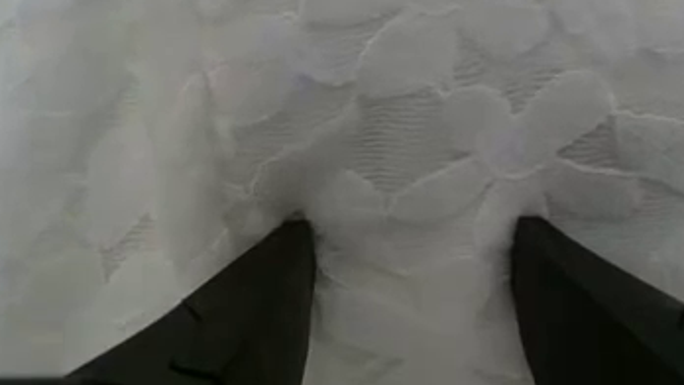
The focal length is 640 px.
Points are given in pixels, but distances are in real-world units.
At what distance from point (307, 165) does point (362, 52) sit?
1.8 cm

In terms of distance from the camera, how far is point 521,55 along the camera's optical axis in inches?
3.38

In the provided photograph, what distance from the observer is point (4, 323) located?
10.3 centimetres

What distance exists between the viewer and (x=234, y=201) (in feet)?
0.310

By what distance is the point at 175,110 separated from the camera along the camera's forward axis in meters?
0.093

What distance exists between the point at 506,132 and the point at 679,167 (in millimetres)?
25

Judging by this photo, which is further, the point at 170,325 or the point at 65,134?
the point at 65,134

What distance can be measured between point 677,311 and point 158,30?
7.8 centimetres

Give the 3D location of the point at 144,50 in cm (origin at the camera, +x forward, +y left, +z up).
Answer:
(9.2, 2.9, 2.1)

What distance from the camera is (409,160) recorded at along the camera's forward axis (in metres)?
0.089

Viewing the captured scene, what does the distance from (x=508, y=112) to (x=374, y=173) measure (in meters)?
0.021

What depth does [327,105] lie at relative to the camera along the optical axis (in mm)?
89

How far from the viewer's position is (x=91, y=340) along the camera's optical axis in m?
0.102

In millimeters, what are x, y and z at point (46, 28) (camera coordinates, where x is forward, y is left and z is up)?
(93, 44, 25)

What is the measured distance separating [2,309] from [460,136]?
0.251ft

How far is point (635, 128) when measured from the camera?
87mm

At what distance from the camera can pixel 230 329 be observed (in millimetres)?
68

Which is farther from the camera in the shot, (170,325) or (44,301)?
(44,301)

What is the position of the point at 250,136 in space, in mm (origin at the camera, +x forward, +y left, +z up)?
(92, 13, 8)
